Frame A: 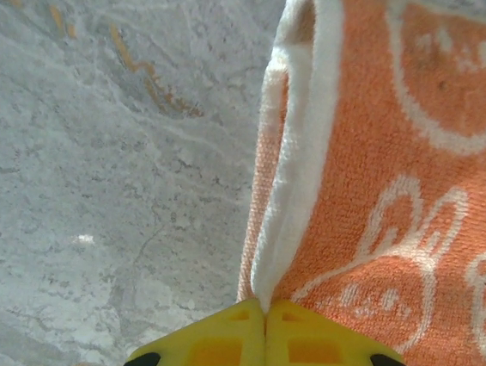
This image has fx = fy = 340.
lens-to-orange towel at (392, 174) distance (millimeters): 93
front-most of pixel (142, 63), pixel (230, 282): pixel (142, 63)
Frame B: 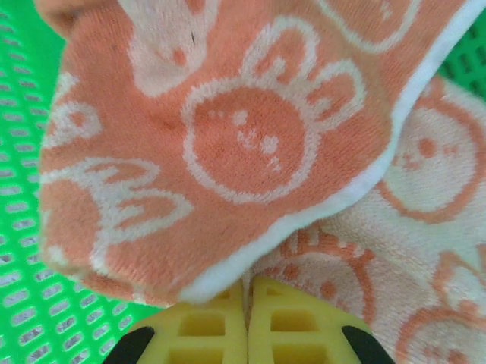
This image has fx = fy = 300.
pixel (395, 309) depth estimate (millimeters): 90
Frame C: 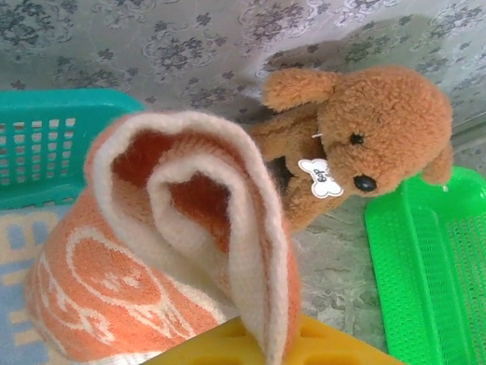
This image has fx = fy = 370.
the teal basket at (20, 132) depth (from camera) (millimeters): 258
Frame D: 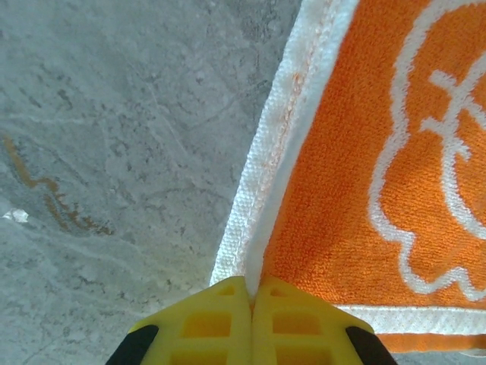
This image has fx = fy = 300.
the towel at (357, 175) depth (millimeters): 99
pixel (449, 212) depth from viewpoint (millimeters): 117
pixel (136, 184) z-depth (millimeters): 80
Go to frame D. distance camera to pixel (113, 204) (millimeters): 79
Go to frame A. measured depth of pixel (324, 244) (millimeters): 91
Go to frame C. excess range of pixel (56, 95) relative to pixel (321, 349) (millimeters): 182
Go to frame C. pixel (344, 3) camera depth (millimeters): 299
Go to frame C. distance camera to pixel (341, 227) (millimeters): 505
